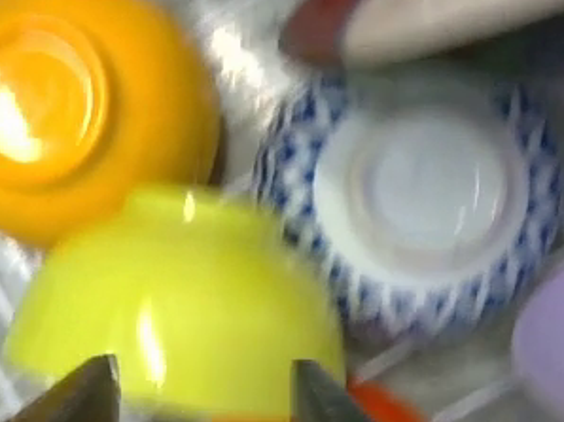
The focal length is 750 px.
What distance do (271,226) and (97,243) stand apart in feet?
0.176

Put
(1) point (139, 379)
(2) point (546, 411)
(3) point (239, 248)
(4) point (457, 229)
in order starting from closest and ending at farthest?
(1) point (139, 379) → (3) point (239, 248) → (4) point (457, 229) → (2) point (546, 411)

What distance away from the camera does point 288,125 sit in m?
0.264

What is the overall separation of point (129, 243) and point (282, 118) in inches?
3.31

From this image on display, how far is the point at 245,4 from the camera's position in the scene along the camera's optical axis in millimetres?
325

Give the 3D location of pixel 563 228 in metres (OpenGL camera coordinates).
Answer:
(0.115, -0.008, -0.316)

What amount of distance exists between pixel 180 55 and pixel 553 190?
0.135 meters

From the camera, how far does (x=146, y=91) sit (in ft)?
0.813

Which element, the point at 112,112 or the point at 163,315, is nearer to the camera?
the point at 163,315

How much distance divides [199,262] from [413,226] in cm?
7.2

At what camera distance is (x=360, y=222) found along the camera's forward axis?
0.795ft

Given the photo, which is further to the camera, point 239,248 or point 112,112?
point 112,112

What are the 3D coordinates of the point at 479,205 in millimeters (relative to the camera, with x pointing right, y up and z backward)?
(62, 1, -242)

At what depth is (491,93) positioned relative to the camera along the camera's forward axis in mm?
254

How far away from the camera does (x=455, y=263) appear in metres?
0.245

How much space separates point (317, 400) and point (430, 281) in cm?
13.7

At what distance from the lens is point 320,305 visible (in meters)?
0.232

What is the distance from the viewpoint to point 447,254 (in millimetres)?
241

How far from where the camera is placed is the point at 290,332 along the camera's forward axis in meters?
0.214

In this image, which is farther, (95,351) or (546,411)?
(546,411)

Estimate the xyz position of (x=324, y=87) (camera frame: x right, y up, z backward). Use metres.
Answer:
(0.014, 0.041, -0.262)

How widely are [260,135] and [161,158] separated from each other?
2.97 inches

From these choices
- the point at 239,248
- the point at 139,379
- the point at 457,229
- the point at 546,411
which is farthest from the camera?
the point at 546,411
